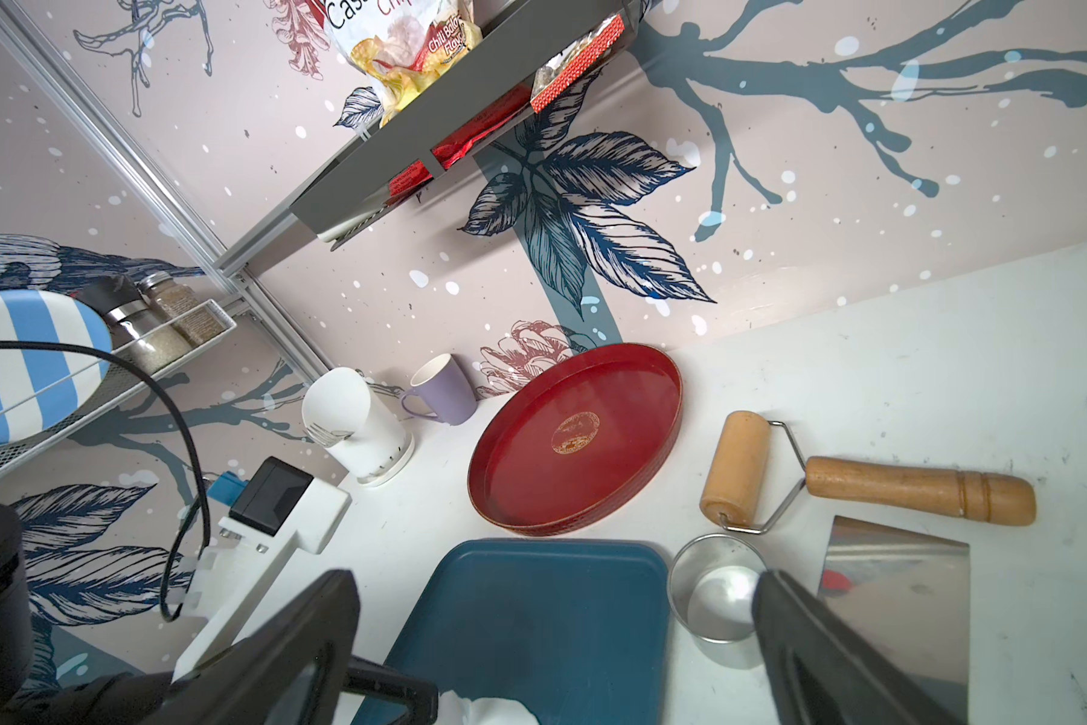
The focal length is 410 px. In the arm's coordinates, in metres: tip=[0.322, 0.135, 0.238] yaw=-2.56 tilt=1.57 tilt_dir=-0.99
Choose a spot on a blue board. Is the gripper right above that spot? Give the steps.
Blue board: pixel (538, 623)
Spot straight below the gripper: below the picture
Offset right in the picture: about -0.127 m
Offset up in the picture: about 0.155 m
Picture right, in the arm's axes = (cos(yaw), sin(yaw)) = (cos(-2.56), sin(-2.56)) = (-0.836, -0.549)
Picture up, in the arm's axes = (-sin(yaw), cos(yaw)) = (0.549, -0.836)
Move = offset right * picture right + offset up * picture up = -0.127 * (-0.836, -0.549) + 0.155 * (0.549, -0.836) = (0.191, -0.060) m
Goal = tip + move = (0.322, 0.135) + (0.191, -0.060) = (0.513, 0.075) m
Distance to move = sqrt(0.191^2 + (-0.060)^2) = 0.200 m
Lined up (within 0.02 m)? 0.200 >= 0.02, so no
